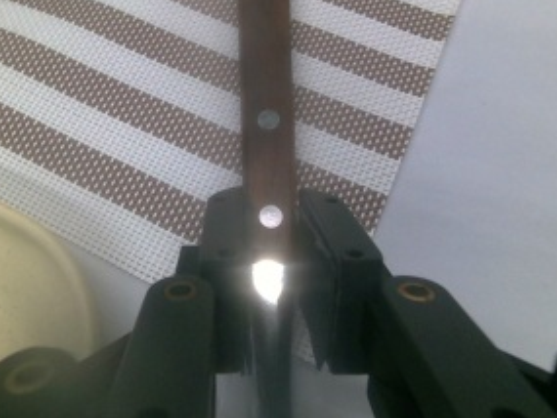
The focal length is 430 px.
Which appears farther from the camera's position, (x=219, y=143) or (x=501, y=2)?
(x=501, y=2)

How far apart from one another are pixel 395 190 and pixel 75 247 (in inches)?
3.41

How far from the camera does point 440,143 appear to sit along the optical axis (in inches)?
4.90

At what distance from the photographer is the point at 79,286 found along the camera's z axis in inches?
3.69

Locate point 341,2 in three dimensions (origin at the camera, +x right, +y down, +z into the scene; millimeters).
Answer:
(20, -66, 137)

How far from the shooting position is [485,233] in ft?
0.386

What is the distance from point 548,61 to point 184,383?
14.3 cm

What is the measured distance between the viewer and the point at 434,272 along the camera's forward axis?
0.113 metres

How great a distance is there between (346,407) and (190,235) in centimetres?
5.5

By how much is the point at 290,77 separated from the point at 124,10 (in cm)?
7.0

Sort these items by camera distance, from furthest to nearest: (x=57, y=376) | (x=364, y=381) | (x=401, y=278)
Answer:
1. (x=364, y=381)
2. (x=401, y=278)
3. (x=57, y=376)

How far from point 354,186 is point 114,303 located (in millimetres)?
70

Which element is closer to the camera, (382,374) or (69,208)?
(382,374)

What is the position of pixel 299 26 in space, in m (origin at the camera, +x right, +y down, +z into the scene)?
(0.006, -0.057, 0.133)

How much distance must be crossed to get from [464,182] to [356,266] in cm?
6.3

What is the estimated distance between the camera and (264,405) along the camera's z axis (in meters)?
0.084

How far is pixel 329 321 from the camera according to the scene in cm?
7.8

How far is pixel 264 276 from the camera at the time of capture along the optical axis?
85 millimetres

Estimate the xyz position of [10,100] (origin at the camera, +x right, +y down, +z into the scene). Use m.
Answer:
(-0.078, -0.032, 0.115)

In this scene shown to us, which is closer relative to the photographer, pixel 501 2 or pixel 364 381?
pixel 364 381

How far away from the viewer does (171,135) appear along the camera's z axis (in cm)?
11.7

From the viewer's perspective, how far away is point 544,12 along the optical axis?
143 millimetres

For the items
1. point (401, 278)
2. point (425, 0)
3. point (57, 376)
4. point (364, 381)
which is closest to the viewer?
point (57, 376)
